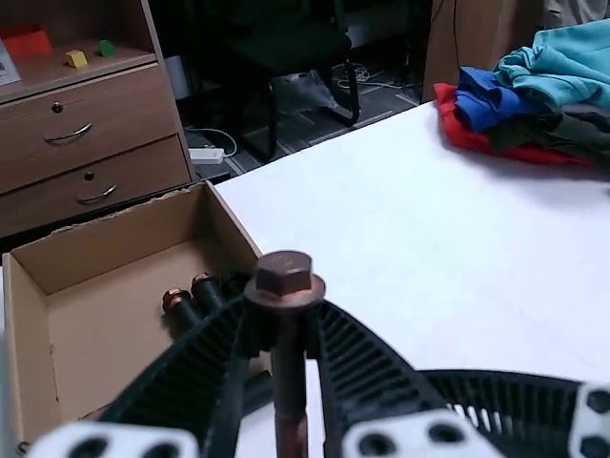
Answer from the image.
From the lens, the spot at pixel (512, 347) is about 28 cm away.
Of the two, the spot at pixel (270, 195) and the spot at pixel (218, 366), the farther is the spot at pixel (270, 195).
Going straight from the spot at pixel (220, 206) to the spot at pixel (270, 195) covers 10 cm.
